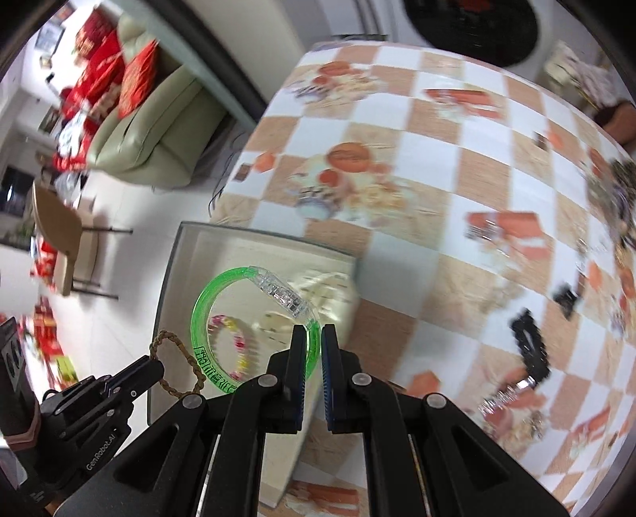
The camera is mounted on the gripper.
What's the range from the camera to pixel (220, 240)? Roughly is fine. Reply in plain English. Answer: The camera sees pixel (220, 240) at a depth of 28 cm.
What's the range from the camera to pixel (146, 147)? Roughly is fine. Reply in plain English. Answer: The camera sees pixel (146, 147) at a depth of 61 cm.
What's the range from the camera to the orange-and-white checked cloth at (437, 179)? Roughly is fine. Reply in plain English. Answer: The camera sees the orange-and-white checked cloth at (437, 179) at a depth of 21 cm.
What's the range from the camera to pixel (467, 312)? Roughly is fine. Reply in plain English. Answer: The camera sees pixel (467, 312) at a depth of 19 cm.
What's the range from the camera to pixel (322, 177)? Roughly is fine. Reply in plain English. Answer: The camera sees pixel (322, 177) at a depth of 25 cm.
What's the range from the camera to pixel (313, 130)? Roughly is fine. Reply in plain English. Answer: The camera sees pixel (313, 130) at a depth of 27 cm.
